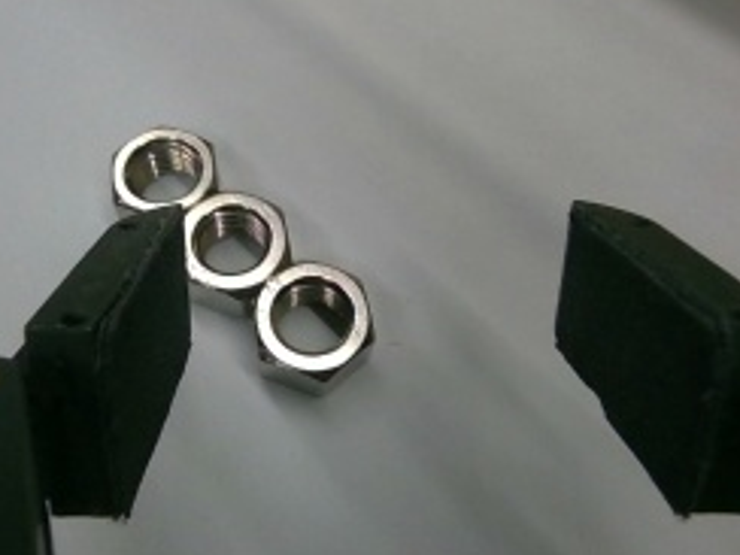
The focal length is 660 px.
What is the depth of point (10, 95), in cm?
15.0
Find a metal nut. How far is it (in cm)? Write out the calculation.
Pixel: (235, 216)
Opposite edges: (238, 195), (238, 310)
Span in the image = 310 - 195 = 115 px
True span: about 2.3 cm
Depth = focal length * true span / span in the image = 660 * 2.3 / 115 = 13.2 cm
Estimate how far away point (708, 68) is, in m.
0.163
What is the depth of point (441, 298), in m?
0.130
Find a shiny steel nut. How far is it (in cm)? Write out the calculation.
Pixel: (313, 286)
Opposite edges: (315, 265), (315, 392)
Span in the image = 392 - 265 = 127 px
True span: about 2.3 cm
Depth = focal length * true span / span in the image = 660 * 2.3 / 127 = 12.0 cm
